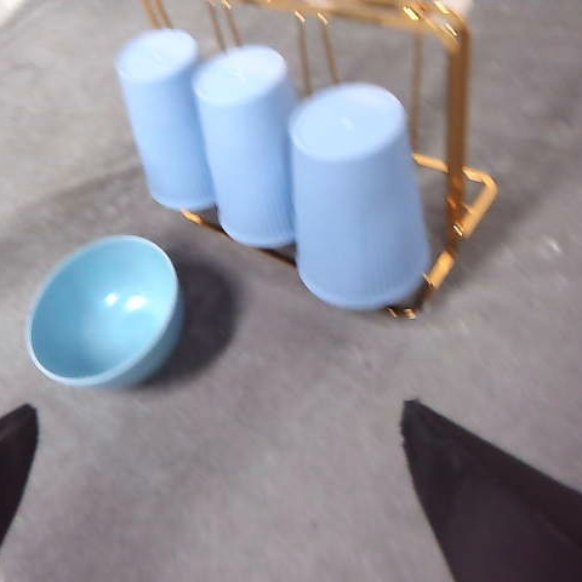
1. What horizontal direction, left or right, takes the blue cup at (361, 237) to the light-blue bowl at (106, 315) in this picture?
left
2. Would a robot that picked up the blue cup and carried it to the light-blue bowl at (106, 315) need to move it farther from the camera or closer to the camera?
farther
